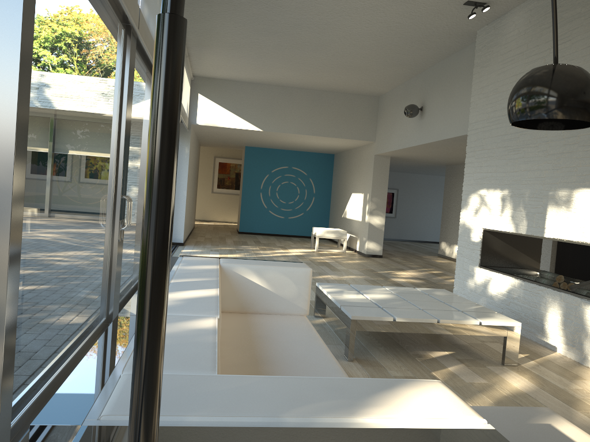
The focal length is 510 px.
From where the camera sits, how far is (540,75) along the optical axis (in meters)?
1.62

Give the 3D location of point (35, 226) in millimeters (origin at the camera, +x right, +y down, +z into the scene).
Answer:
(-993, 46, 1955)

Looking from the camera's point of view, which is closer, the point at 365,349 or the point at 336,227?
the point at 365,349

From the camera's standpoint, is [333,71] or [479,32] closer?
[479,32]

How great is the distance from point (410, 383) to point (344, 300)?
2.69 metres

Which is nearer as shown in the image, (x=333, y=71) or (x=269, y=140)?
(x=333, y=71)

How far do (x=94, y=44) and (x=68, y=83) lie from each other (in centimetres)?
48

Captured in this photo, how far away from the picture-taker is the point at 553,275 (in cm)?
451

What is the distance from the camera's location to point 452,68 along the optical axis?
6.60m

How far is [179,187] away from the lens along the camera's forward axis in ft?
30.1

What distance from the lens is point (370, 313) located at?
346 cm

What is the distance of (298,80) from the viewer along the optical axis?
8795 mm

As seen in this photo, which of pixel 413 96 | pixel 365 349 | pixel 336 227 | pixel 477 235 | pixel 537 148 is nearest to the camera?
pixel 365 349

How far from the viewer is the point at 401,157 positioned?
32.5 ft

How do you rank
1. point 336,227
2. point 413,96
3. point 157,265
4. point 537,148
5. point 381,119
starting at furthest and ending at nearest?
1. point 336,227
2. point 381,119
3. point 413,96
4. point 537,148
5. point 157,265

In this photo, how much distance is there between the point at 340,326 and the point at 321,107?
5971 millimetres

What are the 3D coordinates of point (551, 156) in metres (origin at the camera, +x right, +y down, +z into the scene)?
(2.13, -0.48, 4.25)

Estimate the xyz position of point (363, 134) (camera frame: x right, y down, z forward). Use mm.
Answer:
(1298, -1500, 9634)

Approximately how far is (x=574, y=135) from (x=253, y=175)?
9378 millimetres

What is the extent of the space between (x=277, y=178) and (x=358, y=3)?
790 centimetres

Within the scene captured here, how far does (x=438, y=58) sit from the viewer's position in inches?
271

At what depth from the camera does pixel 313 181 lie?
1302cm

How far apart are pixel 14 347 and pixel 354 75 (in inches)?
284
